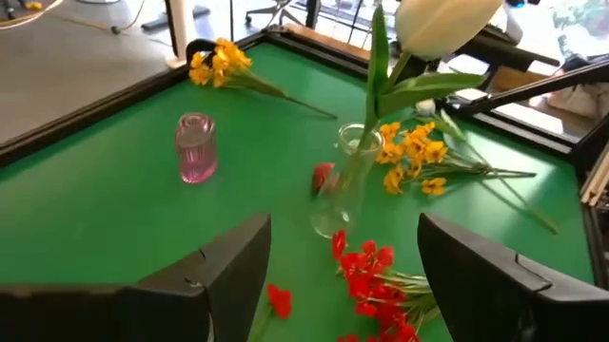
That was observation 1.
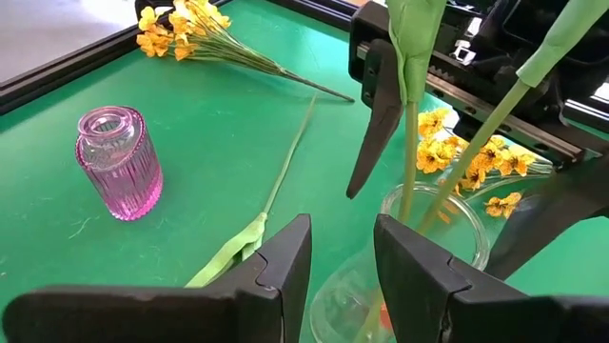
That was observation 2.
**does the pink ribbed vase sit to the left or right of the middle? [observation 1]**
Left

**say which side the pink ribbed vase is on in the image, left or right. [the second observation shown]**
Left

